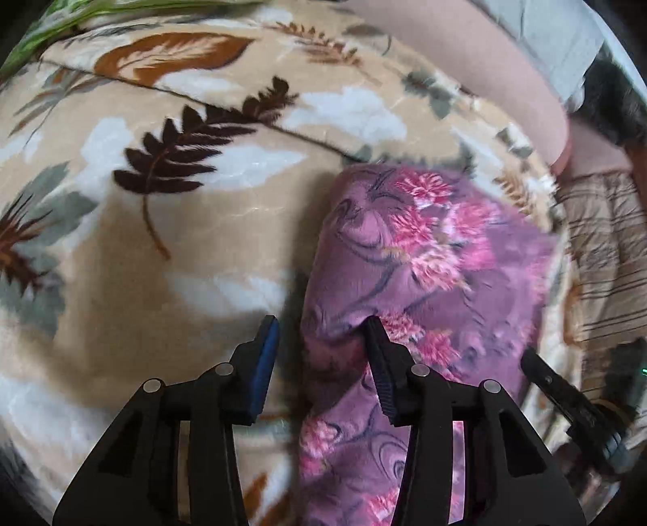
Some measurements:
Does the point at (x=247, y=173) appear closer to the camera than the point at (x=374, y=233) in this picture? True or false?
False.
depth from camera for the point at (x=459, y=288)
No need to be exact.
Around 12 cm.
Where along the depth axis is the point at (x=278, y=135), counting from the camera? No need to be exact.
Around 15 cm.
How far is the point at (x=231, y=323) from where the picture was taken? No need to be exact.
Around 11 cm.
